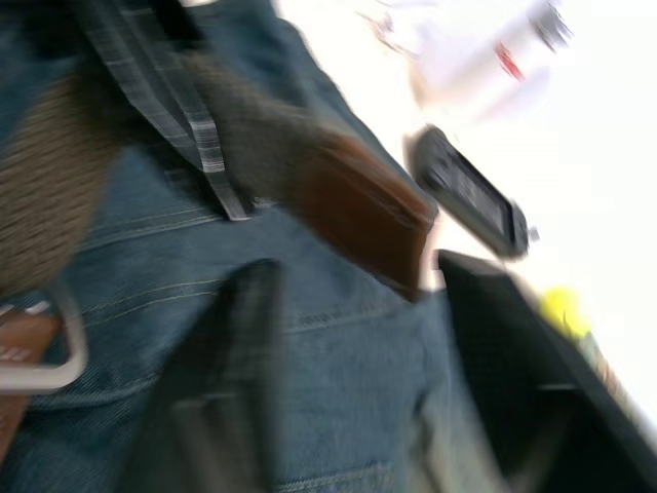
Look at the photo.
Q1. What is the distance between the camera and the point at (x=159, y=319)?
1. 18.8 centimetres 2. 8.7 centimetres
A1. 1. 18.8 centimetres

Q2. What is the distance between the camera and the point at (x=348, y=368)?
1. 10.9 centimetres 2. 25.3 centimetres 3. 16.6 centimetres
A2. 2. 25.3 centimetres

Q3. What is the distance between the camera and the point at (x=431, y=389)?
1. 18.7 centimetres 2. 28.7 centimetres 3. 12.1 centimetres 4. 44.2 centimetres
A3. 2. 28.7 centimetres

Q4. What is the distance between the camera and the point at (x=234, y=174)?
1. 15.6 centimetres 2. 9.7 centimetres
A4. 2. 9.7 centimetres

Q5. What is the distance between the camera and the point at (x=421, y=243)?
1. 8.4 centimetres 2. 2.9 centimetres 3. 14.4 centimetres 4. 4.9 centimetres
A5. 1. 8.4 centimetres

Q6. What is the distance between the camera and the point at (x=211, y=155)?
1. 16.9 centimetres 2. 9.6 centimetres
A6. 2. 9.6 centimetres

